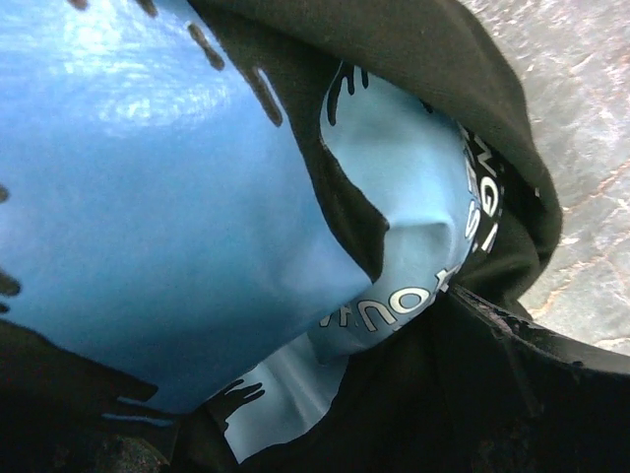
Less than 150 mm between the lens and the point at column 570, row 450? yep
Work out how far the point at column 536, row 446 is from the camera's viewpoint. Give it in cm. Somewhere near 7.3 cm.
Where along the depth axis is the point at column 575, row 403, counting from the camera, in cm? Depth: 6.1 cm.
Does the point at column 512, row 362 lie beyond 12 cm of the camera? nope
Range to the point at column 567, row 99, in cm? 16.9 cm, roughly.
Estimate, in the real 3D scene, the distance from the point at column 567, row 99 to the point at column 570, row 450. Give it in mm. Approximately 158 mm.
